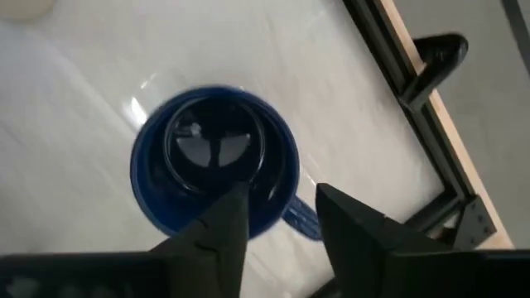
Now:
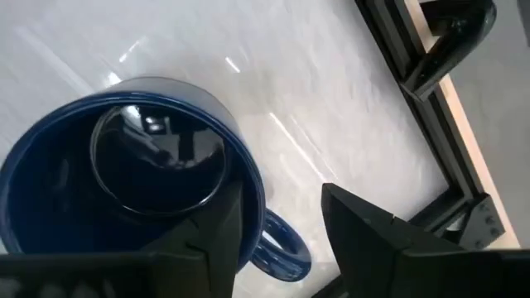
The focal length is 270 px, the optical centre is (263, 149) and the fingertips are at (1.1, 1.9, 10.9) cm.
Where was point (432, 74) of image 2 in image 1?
[422, 91]
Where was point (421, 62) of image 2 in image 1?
[413, 82]
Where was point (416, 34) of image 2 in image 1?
[409, 60]
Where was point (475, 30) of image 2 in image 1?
[453, 59]
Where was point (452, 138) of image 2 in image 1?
[444, 146]
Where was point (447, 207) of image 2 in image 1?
[441, 206]
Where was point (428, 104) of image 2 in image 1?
[421, 115]
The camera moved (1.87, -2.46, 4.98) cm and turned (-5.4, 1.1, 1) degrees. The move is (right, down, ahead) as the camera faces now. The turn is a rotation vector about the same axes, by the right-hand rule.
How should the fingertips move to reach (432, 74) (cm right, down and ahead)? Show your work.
In image 1: (422, 91)
Lens distortion: small
Corrected for the turn = (422, 91) rotated by (5.4, -1.1, -1) degrees = (418, 62)
Disparity in x = 418 - 432 = -14 px
Pixels from centre = 418 - 263 = 155 px
Depth = (focal length * move right - pixels from centre * move ahead) / disparity = (270 * 1.87 - 155 * 4.98) / (-14) = (504.9 - 771.9) / (-14) = -267 / (-14) = 19.1 cm
Right of the camera = (x - centre x) * depth / focal length = (432 - 263) * 19.1 / 270 = 12.0 cm
Down from the camera = (y - centre y) * depth / focal length = (74 - 149) * 19.1 / 270 = -5.3 cm
From the fingertips = (right, down, depth) - fingertips = (12.0, -5.3, 19.1) - (1.1, 1.9, 10.9) = (10.9, -7.2, 8.2) cm
Between the fingers? no
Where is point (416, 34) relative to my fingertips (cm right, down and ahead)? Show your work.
In image 1: (409, 60)
Lens distortion: small
Corrected for the turn = (409, 60) rotated by (5.4, -1.1, -1) degrees = (406, 29)
Disparity in x = 406 - 416 = -10 px
Pixels from centre = 406 - 263 = 143 px
Depth = (focal length * move right - pixels from centre * move ahead) / disparity = (270 * 1.87 - 143 * 4.98) / (-10) = (504.9 - 712.14) / (-10) = -207.24 / (-10) = 20.7 cm
Right of the camera: about 11.9 cm
Down from the camera: about -9.0 cm
From the fingertips = (right, down, depth) - fingertips = (11.9, -9.0, 20.7) - (1.1, 1.9, 10.9) = (10.8, -10.9, 9.8) cm
Between the fingers? no
